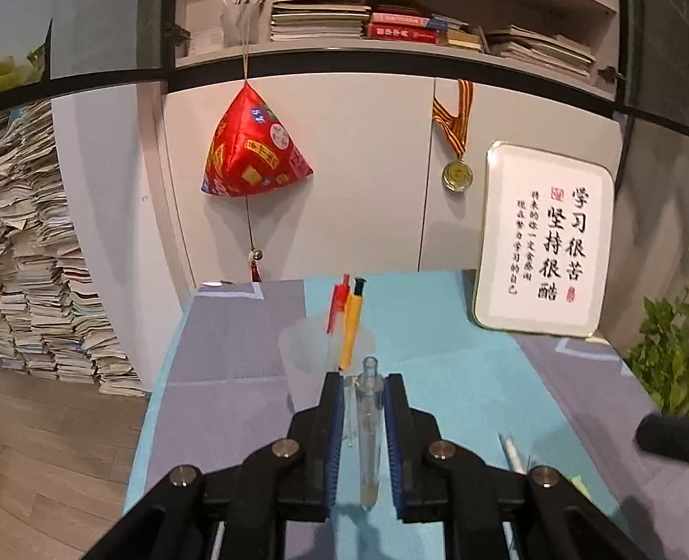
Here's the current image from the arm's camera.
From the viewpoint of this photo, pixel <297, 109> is 55.8 centimetres away.
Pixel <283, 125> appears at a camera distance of 57.0 centimetres.
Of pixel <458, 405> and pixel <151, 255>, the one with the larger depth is pixel <151, 255>.
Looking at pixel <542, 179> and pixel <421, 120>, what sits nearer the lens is pixel <542, 179>.
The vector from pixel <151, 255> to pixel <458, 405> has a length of 62.9 centimetres.
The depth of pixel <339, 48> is 51.7 centimetres.
